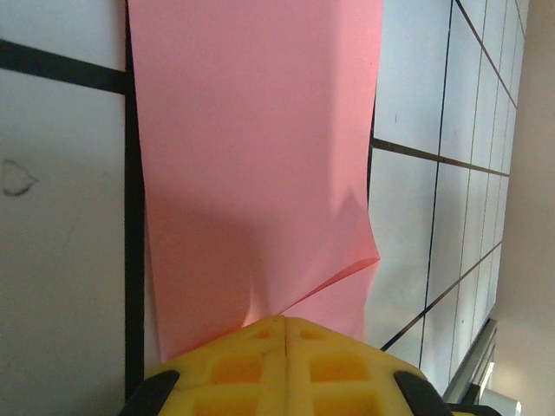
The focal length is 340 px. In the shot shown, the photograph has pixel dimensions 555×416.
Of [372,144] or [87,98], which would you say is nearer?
[87,98]

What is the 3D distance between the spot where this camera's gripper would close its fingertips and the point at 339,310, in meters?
0.042

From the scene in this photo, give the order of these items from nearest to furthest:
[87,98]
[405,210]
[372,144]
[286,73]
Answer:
[87,98]
[286,73]
[372,144]
[405,210]

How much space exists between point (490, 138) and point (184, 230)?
0.382 metres

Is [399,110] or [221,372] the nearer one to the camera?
[221,372]

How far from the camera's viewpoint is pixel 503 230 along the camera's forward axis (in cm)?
56.6

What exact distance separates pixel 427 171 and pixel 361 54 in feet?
0.337

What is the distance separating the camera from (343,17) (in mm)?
111

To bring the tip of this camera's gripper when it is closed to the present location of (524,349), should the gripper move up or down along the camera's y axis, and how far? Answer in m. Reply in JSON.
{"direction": "down", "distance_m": 0.199}

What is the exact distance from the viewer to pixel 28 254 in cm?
5.2

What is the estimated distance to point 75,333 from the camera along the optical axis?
59mm

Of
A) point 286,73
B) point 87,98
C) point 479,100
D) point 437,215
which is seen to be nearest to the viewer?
point 87,98

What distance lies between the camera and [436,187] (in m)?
0.219

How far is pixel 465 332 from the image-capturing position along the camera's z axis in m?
0.350

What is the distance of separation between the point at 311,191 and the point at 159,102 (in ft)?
0.183

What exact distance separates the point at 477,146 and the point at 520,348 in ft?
1.497

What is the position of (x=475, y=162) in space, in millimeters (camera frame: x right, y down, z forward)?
(182, -43, 310)

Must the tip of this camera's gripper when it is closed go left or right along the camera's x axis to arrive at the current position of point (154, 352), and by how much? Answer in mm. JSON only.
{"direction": "left", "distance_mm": 27}

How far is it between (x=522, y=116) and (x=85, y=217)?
66.2 centimetres

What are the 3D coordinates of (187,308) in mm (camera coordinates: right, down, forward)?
(-19, 22, 75)

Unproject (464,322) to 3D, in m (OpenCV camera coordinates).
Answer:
(0.189, 0.113, 0.341)

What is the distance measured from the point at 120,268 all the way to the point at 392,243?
13.5 centimetres

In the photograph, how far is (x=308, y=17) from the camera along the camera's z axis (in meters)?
0.097

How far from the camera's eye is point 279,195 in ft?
0.315

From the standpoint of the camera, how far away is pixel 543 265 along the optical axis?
53.8 centimetres

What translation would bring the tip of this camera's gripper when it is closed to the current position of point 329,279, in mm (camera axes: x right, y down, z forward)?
(18, -10, 27)
